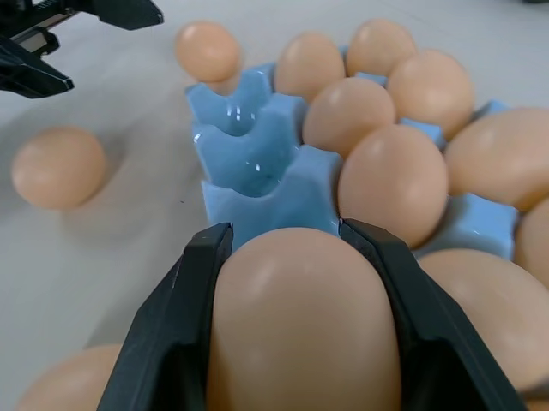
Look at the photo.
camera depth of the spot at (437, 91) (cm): 14.4
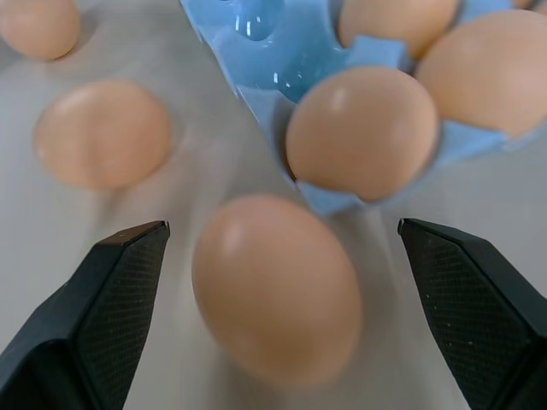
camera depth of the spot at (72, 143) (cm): 11.0
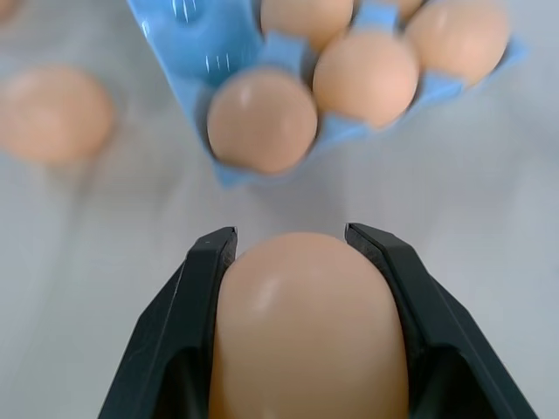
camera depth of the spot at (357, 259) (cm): 7.0
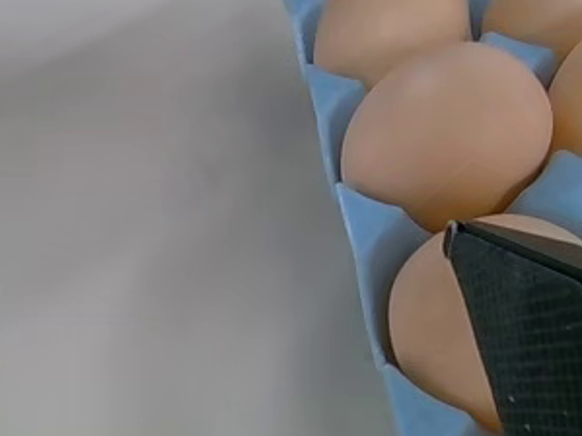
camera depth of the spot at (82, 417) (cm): 18.4
